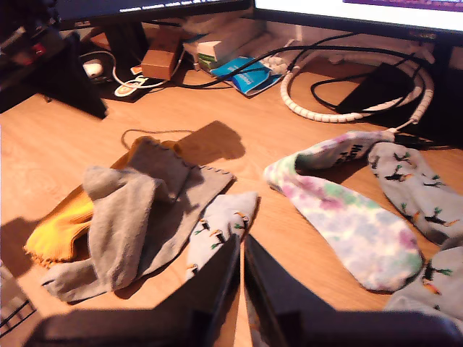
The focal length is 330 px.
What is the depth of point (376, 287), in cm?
28.6
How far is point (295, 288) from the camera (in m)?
0.088
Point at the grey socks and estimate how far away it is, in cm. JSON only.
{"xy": [137, 210], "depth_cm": 34.2}
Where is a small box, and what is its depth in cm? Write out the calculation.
Location: (161, 54)
Endpoints: (148, 48), (177, 61)
Size in pixels = sqrt((177 - 148)^2 + (61 - 48)^2) = 32 px
Actual size ≈ 6.5 cm
Depth = focal length * actual size / size in pixels = 330 * 6.5 / 32 = 67.0 cm
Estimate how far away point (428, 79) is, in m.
0.469
